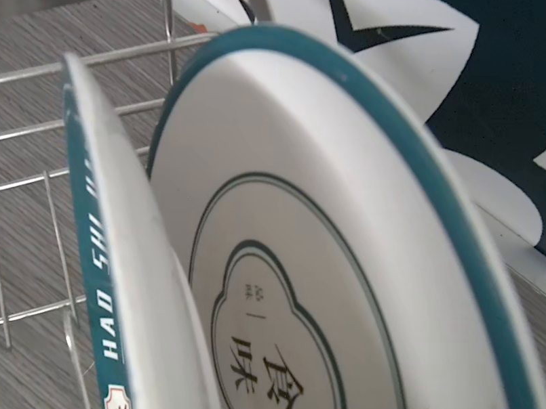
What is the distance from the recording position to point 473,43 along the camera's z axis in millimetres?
245

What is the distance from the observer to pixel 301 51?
90mm

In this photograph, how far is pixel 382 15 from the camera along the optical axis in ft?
0.86

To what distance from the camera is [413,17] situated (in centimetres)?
25.3

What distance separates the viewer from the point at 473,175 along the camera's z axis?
297 mm

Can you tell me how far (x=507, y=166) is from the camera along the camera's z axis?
278mm

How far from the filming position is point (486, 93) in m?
0.26

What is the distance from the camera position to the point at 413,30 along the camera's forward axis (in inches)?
10.14

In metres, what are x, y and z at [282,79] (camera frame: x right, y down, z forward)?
(0.001, -0.022, 0.093)

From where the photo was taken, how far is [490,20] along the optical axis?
0.23 meters
